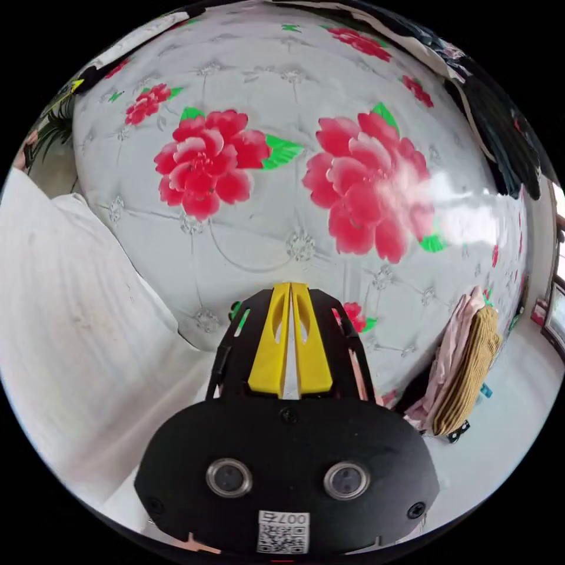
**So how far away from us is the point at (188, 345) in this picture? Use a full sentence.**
As far as I can tell, the point at (188, 345) is 18.0 cm from the camera.

